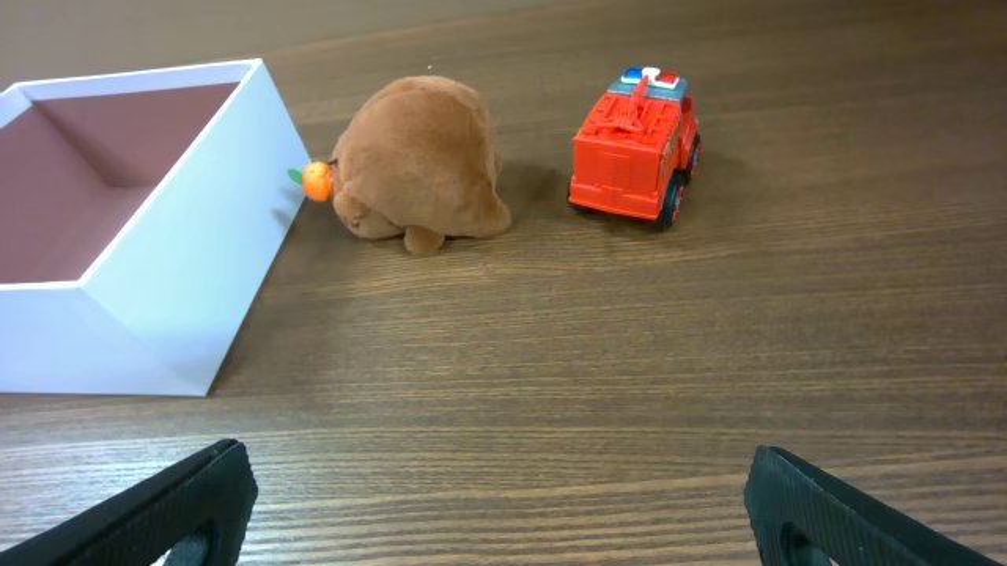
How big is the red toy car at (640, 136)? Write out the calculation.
Physical span ≈ 8.4 cm
Opposite edges: (618, 213), (659, 71)
Span in pixels = √((659 - 618)² + (213 - 71)²) = 148 px
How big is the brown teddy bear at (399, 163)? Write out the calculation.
Physical span ≈ 9.6 cm
Opposite edges: (382, 89), (420, 253)
Span in pixels = √((420 - 382)² + (253 - 89)²) = 168 px
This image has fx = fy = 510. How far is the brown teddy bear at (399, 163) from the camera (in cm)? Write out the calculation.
Distance = focal length · physical span / span in pixels = 510 · 9.6 / 168 = 29.1 cm
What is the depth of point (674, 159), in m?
0.280
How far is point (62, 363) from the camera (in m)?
0.251
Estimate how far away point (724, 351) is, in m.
0.247
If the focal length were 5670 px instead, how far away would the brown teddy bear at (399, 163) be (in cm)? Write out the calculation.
Distance = focal length · physical span / span in pixels = 5670 · 9.6 / 168 = 324.0 cm
